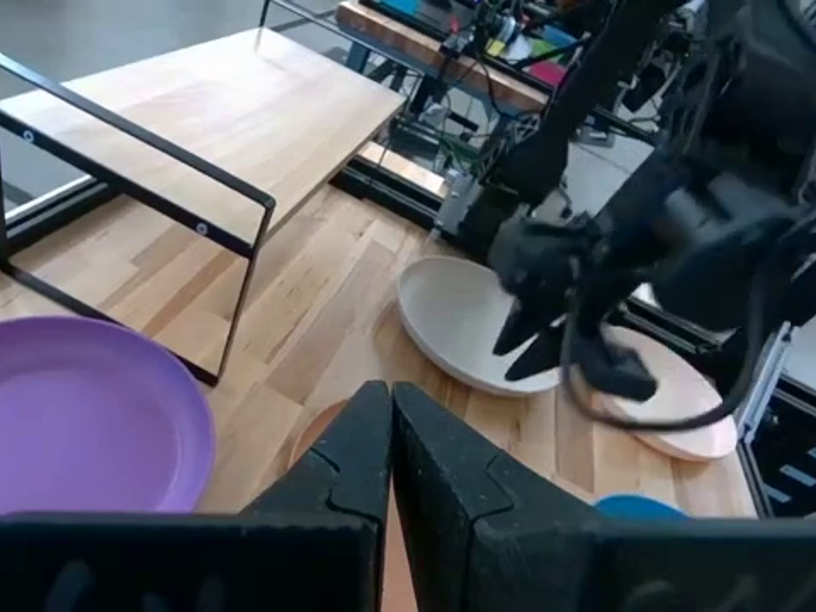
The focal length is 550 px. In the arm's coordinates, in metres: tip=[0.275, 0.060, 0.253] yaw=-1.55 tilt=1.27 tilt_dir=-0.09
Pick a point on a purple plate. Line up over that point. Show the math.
Purple plate: pixel (41, 417)
Going straight down, the gripper lands: below the image
Gap right in the image ≈ -0.137 m
Gap up in the image ≈ 0.168 m
Image right, in the arm's axes = (cos(yaw), sin(yaw)) = (cos(-1.55), sin(-1.55)) = (0.021, -1.000)
Image up, in the arm's axes = (-sin(yaw), cos(yaw)) = (1.000, 0.021)
Move = gap right · image right + gap up · image up = -0.137 · (0.021, -1.000) + 0.168 · (1.000, 0.021) = (0.165, 0.141) m
New position = tip + move = (0.275, 0.060) + (0.165, 0.141) = (0.440, 0.201) m
Length of the move = √(0.165² + 0.141²) = 0.217 m
Already lined up (within 0.02 m)? 0.217 ≥ 0.02, so no
